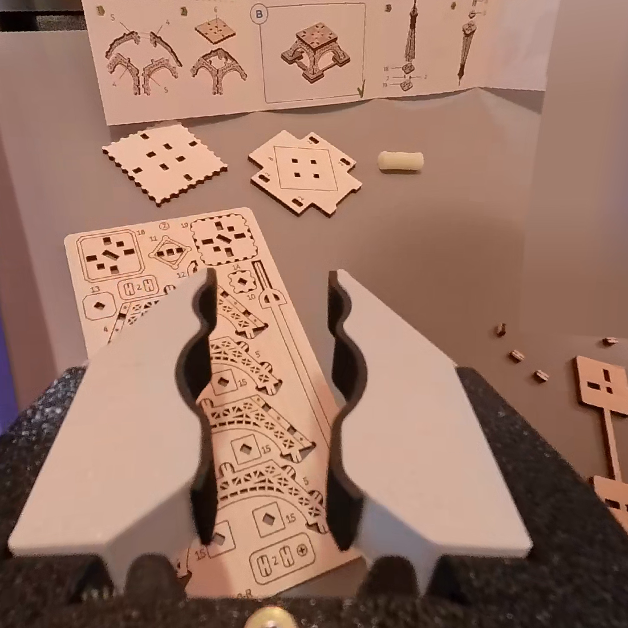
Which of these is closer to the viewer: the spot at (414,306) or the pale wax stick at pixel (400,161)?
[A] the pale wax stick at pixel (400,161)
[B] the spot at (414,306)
[B]
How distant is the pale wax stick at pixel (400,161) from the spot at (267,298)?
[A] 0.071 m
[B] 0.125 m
[B]
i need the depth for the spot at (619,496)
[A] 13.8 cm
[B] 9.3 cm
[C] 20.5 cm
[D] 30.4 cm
[C]
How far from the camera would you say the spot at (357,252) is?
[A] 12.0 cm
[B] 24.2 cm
[B]
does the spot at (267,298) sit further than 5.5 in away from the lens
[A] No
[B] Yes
[B]
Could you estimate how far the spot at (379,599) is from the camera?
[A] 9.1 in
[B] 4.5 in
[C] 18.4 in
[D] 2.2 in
[D]
